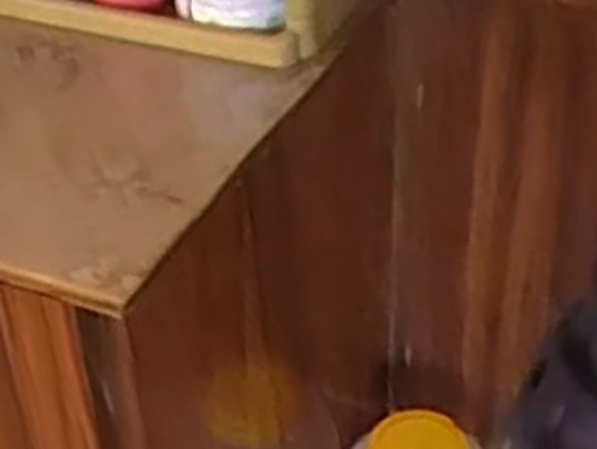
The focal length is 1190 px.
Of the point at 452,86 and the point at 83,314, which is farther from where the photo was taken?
the point at 452,86

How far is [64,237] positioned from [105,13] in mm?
288

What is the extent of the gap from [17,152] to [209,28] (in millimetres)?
211

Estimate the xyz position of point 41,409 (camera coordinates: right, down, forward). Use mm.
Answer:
(-205, 147, 945)

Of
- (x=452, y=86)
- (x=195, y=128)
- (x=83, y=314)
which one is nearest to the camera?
(x=83, y=314)

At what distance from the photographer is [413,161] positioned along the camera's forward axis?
4.483 ft

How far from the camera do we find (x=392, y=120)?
4.212 feet

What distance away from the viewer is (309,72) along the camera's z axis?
1022 millimetres

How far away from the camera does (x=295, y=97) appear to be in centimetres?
99.4

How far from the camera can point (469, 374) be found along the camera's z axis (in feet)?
4.726

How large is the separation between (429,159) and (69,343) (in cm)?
62.7

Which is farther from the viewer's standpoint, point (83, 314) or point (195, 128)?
point (195, 128)

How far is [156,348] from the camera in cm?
132.0

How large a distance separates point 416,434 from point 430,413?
0.142 ft

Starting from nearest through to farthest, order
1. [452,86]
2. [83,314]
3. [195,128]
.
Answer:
[83,314], [195,128], [452,86]

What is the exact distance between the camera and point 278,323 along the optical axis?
138.4cm

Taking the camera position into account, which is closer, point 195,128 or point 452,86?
point 195,128

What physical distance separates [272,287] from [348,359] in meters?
0.222

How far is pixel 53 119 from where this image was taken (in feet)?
3.148

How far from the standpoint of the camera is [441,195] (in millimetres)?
1454

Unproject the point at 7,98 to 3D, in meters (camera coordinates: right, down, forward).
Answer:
(-0.237, -0.101, 0.978)

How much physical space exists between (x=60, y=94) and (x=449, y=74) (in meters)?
0.489

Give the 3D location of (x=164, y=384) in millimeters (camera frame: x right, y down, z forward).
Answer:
(-153, 182, 1352)
